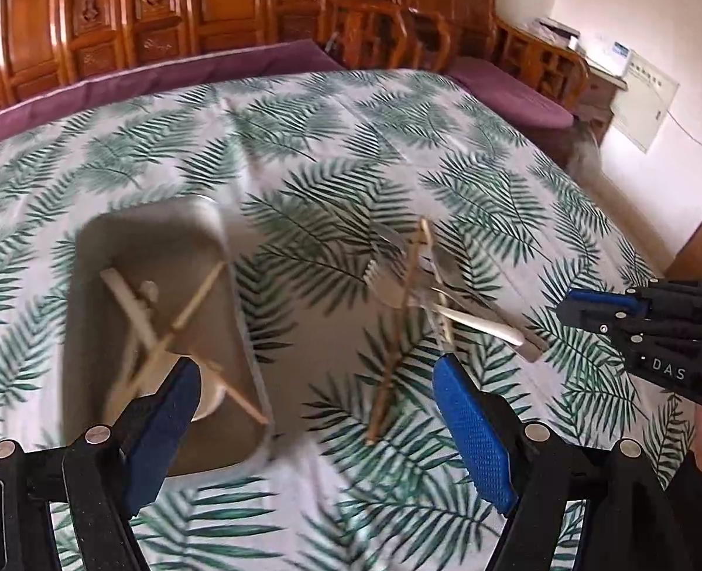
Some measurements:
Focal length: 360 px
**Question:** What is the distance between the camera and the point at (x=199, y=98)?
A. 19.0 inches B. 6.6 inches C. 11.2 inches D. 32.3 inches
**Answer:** A

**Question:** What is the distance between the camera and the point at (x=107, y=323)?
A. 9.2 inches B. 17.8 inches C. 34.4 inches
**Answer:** A

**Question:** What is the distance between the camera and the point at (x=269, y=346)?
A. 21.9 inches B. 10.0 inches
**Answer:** B

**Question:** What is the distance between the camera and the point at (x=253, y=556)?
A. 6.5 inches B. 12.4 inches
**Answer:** A

